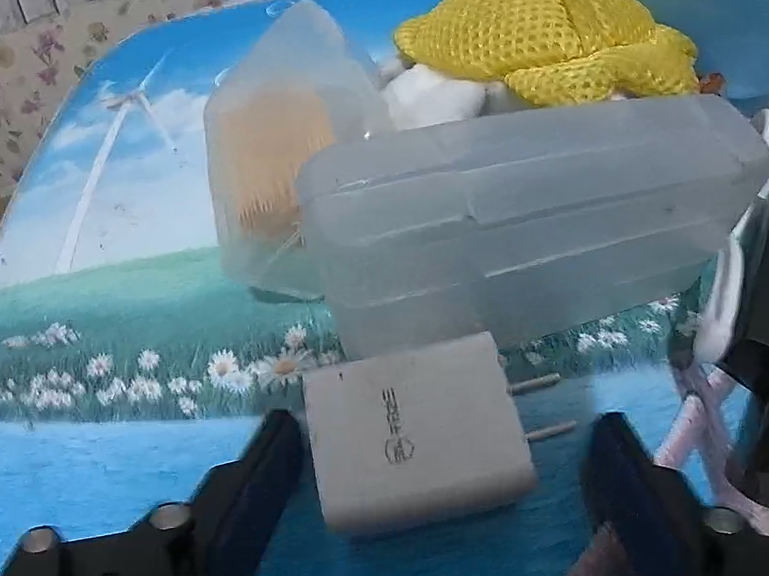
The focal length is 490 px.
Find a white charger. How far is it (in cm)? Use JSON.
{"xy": [415, 437], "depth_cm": 9.7}
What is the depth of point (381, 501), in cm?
9.0
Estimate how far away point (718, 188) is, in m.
0.102
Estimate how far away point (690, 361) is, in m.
0.135
